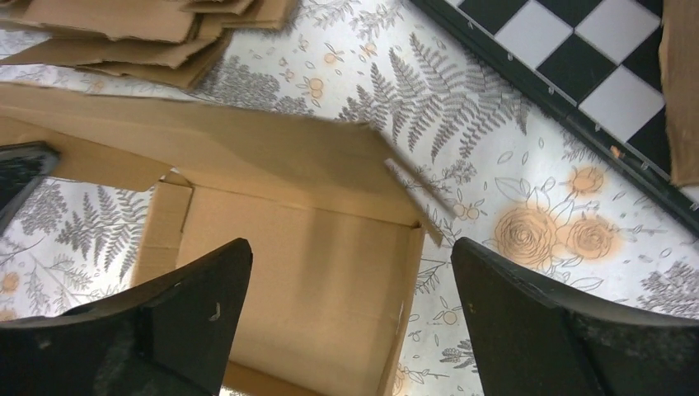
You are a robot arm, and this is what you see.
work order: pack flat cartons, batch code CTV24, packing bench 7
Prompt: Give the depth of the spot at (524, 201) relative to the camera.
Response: The range from the camera to the spot at (524, 201) is 25.0 centimeters.

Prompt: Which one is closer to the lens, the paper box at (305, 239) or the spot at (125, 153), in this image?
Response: From the camera's viewpoint, the closer of the paper box at (305, 239) and the spot at (125, 153) is the spot at (125, 153).

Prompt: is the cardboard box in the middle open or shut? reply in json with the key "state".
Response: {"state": "open"}

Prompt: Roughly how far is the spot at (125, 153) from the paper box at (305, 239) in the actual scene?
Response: The 3D distance between the spot at (125, 153) and the paper box at (305, 239) comes to 13.3 centimeters.

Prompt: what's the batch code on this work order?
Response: batch code CTV24

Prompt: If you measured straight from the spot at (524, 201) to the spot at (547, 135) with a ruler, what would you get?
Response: Between the spot at (524, 201) and the spot at (547, 135), the distance is 5.0 centimeters.

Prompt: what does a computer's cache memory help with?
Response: it keeps often-used data close by so the processor can get to it faster.

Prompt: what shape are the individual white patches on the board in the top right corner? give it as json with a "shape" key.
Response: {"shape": "square"}

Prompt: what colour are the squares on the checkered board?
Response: the squares are black and white.

